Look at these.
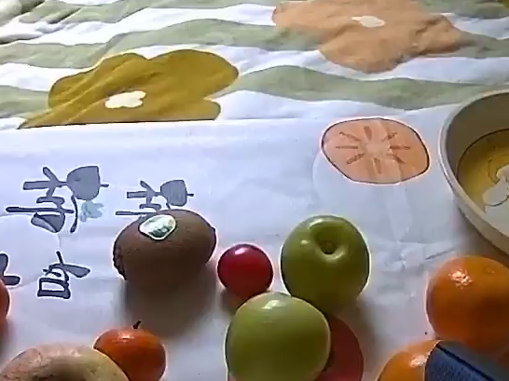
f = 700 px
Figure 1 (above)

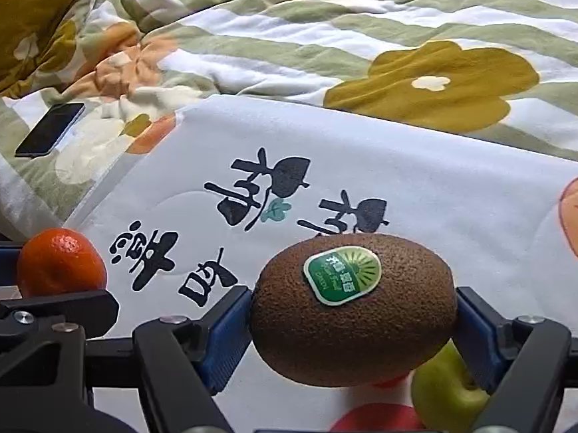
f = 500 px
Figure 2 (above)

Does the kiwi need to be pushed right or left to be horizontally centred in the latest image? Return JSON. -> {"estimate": "left"}
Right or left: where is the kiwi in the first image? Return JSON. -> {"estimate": "left"}
